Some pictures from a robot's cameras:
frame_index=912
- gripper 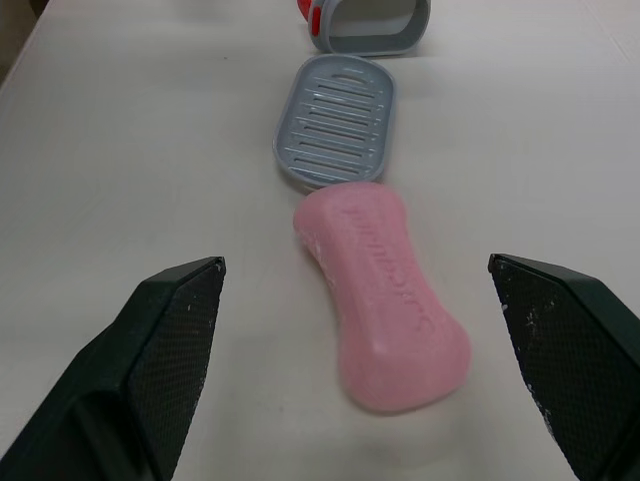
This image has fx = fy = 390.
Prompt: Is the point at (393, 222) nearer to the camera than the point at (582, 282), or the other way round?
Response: The point at (582, 282).

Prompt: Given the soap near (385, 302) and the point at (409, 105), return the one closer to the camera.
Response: The soap near (385, 302) is closer.

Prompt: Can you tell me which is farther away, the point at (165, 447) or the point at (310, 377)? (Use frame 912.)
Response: The point at (310, 377) is the more distant one.

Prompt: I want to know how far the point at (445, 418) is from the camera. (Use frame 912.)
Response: It's 13.6 centimeters away.

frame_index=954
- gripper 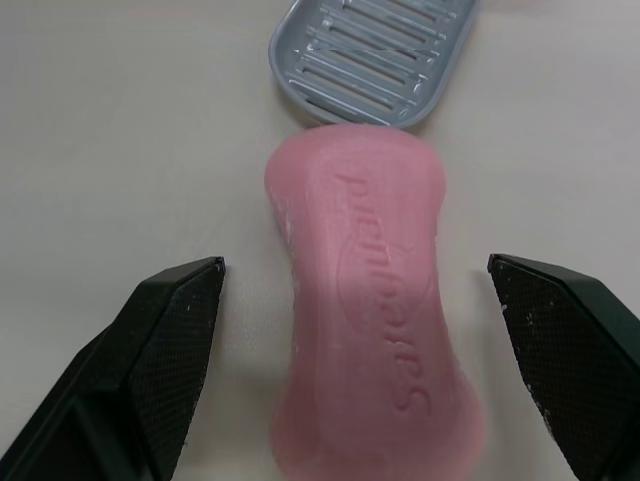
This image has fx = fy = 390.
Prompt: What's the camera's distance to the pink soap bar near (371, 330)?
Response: I'd estimate 8.0 centimeters.

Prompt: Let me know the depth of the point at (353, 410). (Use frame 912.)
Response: 13.8 centimeters from the camera.

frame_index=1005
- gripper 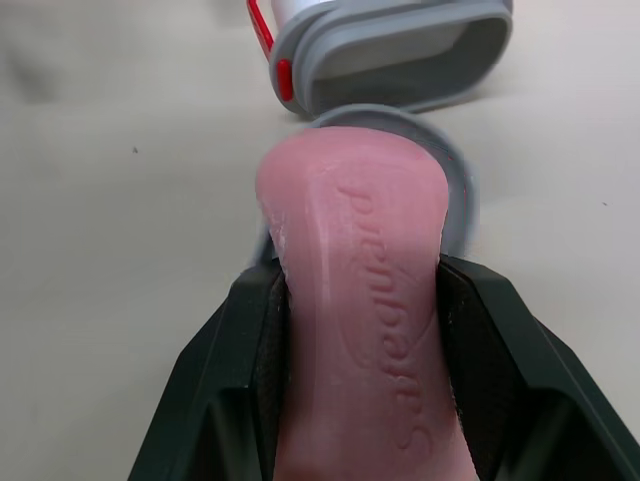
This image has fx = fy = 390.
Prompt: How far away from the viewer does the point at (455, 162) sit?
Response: Estimated at 11.4 centimeters.

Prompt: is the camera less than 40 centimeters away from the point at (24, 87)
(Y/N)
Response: Y.

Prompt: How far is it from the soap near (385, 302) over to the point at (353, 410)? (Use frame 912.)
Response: Looks like 4.1 centimeters.

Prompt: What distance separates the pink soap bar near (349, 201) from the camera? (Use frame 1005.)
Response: Close to 8.4 centimeters.

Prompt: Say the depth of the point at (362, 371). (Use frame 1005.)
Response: 7.4 centimeters from the camera.

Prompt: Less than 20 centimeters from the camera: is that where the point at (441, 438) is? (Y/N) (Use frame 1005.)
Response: Y.

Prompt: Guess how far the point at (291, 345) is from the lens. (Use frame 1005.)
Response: Maybe 7.8 centimeters.

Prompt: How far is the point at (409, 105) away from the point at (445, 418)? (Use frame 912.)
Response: 16.2 centimeters or so.

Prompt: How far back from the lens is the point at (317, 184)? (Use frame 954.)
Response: 9.2 centimeters or so.

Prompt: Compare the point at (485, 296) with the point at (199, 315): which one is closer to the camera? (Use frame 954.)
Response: I'd say the point at (199, 315).

